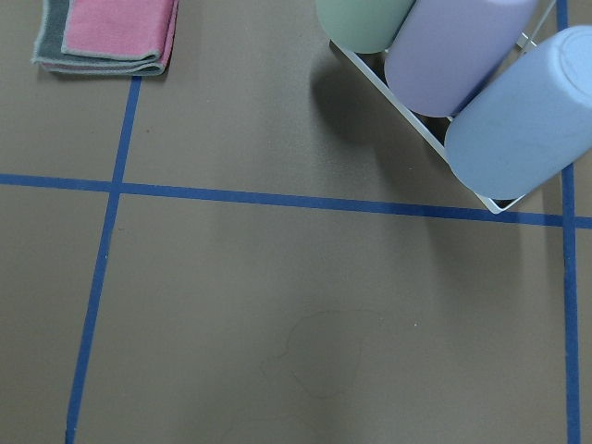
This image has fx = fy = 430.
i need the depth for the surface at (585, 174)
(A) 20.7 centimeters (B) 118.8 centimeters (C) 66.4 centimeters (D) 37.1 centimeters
D

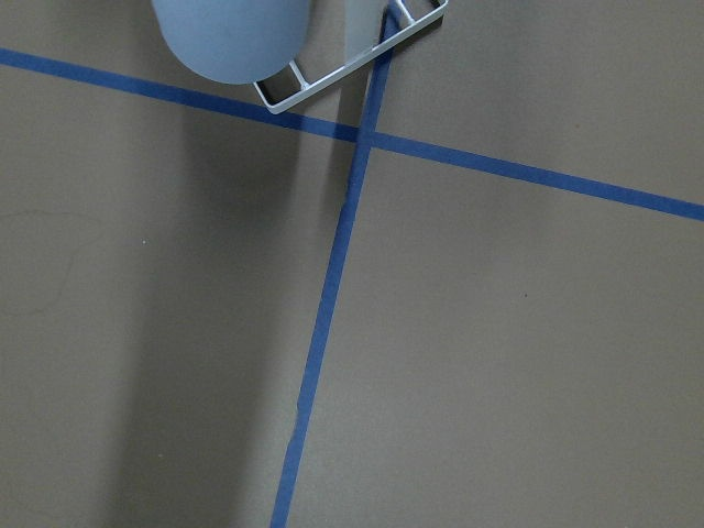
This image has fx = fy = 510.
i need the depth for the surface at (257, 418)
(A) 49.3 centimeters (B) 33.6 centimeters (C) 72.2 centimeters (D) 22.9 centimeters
B

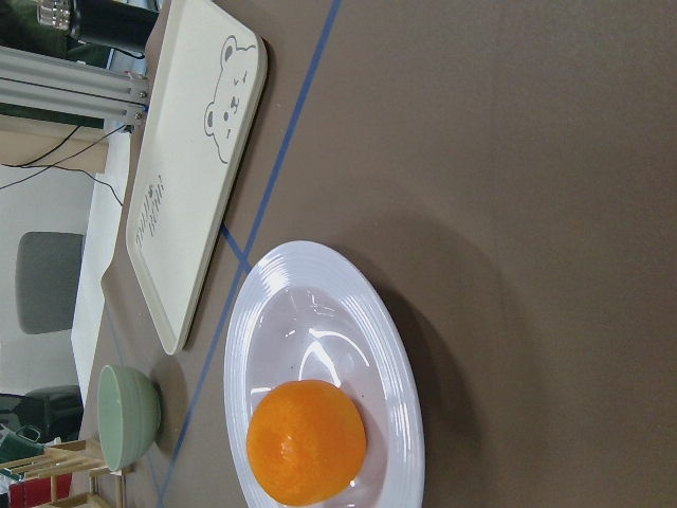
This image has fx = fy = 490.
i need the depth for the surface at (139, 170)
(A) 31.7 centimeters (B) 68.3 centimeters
B

